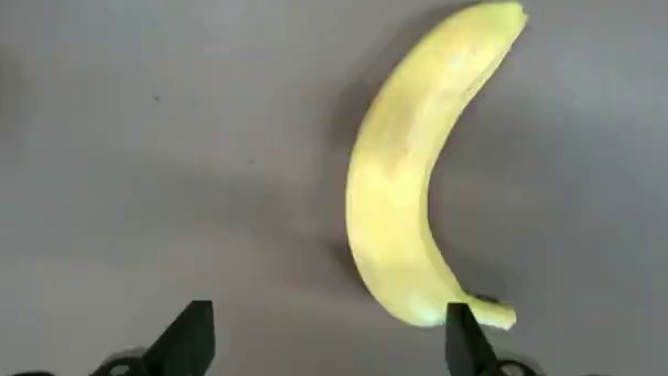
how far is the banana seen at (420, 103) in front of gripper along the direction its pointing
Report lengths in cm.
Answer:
4.8
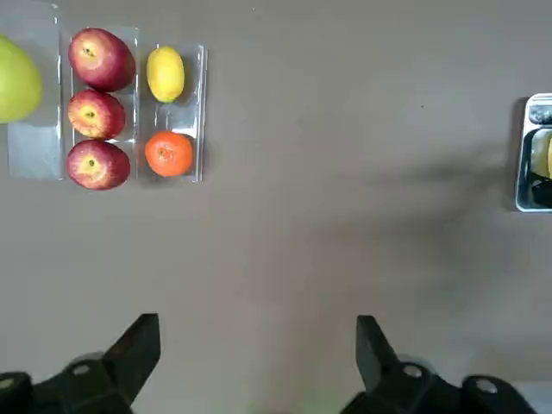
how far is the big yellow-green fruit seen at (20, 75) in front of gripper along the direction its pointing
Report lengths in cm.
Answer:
25.9
